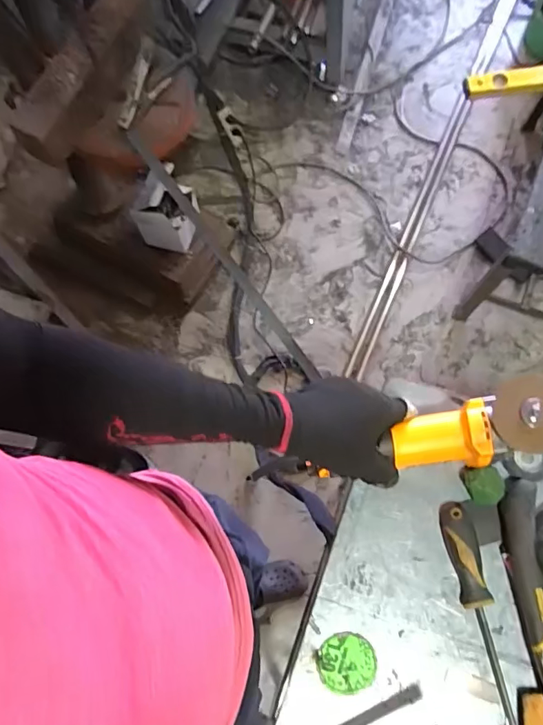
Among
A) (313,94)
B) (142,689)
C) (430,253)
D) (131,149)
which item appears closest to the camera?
(142,689)

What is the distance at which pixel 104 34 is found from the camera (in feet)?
4.244

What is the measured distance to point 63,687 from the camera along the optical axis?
0.219m

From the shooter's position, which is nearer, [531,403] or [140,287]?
[531,403]

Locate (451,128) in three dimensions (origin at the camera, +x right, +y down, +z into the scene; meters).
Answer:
(0.657, -0.781, 1.950)

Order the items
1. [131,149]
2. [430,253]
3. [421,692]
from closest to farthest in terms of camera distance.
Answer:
[421,692], [131,149], [430,253]

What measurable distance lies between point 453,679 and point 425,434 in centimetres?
27.5

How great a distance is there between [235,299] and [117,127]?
563mm

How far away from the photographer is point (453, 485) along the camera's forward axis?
21.94 inches

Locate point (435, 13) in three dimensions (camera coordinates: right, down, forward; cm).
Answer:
(67.2, -130.1, 226.5)

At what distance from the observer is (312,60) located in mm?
1942

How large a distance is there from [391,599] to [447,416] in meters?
0.216

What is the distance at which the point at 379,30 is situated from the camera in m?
2.243

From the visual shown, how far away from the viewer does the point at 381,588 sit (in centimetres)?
51.6

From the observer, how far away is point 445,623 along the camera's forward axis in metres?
0.497

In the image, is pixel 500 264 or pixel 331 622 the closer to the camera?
pixel 331 622

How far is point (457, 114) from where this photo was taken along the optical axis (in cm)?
196.2

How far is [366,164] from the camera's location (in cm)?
190.2

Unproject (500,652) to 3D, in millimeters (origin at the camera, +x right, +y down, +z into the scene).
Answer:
(258, 325, 479)

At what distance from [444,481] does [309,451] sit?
190mm

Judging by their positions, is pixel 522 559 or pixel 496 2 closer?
pixel 522 559

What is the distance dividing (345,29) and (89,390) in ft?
6.088

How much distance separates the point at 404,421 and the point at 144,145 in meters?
1.049
